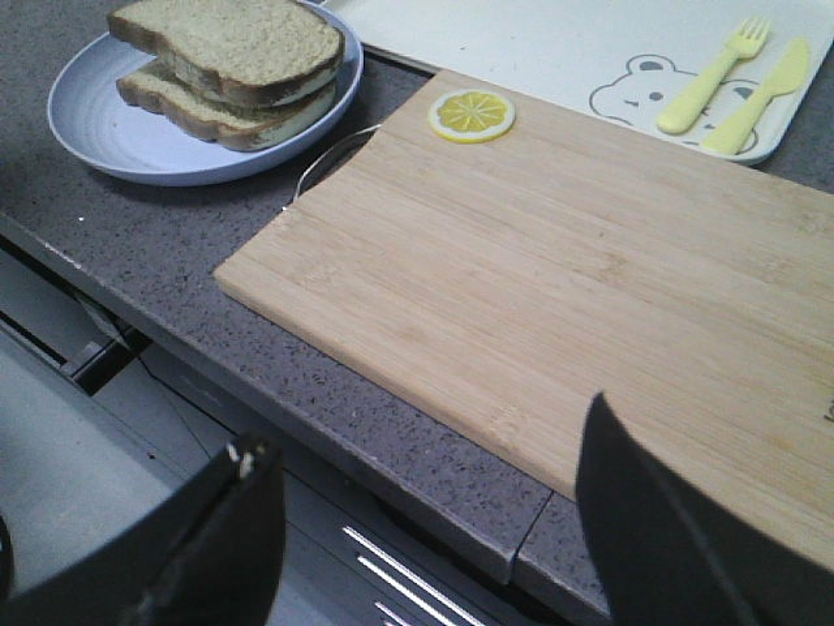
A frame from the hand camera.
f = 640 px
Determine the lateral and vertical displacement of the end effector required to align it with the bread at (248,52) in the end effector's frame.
In the tool frame, pointing the fingers straight at the bread at (248,52) calls for a shift of 11.6cm left and 7.3cm up.
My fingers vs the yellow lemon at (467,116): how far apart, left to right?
About 3.1cm right, I think.
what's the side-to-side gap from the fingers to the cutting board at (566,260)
Best guess: 8.0cm right.
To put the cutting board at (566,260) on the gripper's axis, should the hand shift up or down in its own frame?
In gripper coordinates, the vertical direction toward the cutting board at (566,260) is down.
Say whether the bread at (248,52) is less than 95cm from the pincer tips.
yes
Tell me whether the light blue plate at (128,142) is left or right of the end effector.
Should be left.
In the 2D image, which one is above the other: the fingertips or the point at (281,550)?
The fingertips appear above the point at (281,550) in the 2D image.
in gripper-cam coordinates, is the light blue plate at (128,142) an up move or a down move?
Shift up, then it points at the light blue plate at (128,142).
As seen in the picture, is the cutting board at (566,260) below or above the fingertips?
In the picture, the cutting board at (566,260) is above the fingertips.
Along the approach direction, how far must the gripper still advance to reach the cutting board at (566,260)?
24.2cm.
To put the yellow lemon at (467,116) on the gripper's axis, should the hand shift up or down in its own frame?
For pointing at the yellow lemon at (467,116), the required vertical shift in gripper coordinates is up.
